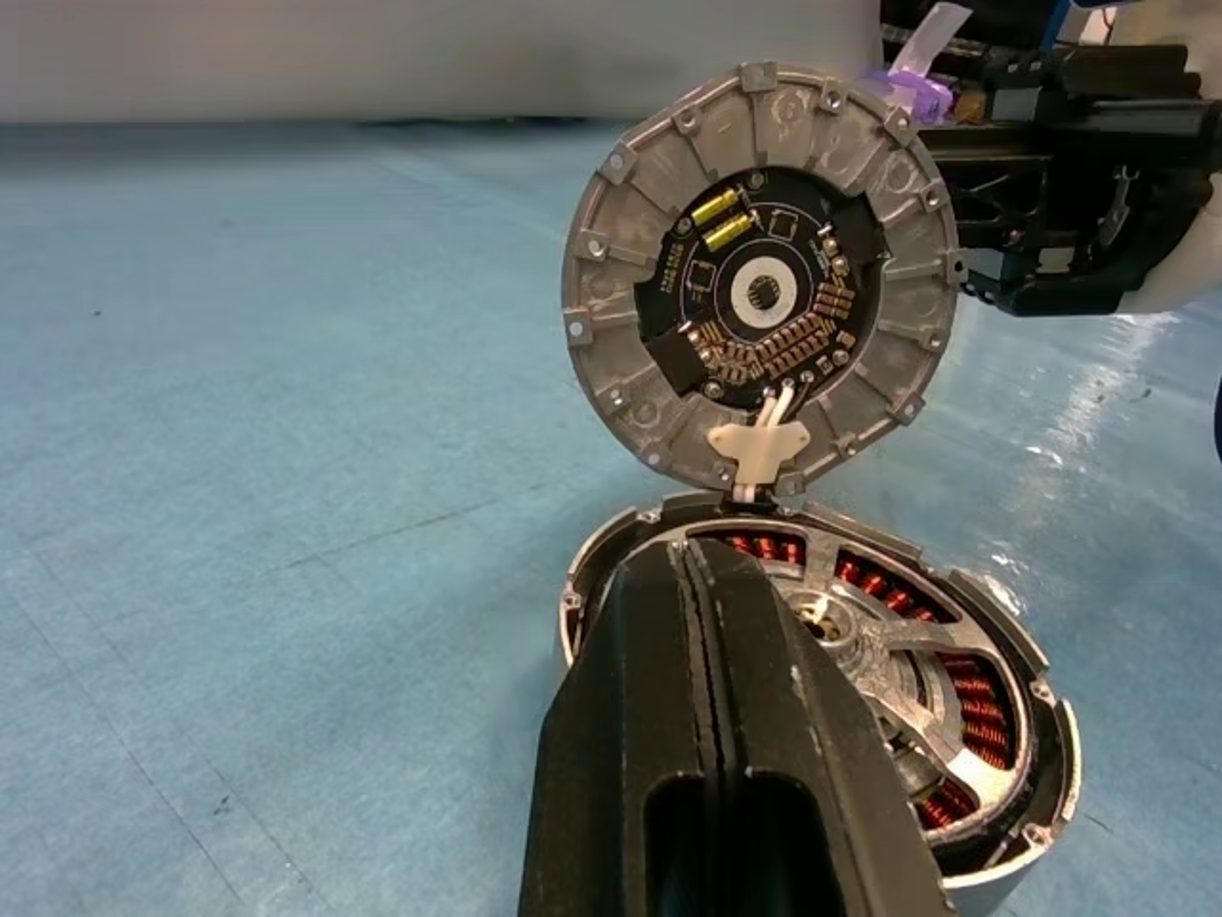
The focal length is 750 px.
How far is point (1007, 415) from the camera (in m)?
0.309
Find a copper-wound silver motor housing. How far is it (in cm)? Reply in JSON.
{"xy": [978, 730], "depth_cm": 13.4}
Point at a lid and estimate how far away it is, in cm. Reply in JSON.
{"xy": [766, 258], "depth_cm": 16.4}
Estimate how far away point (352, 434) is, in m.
0.227
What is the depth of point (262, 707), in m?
0.145
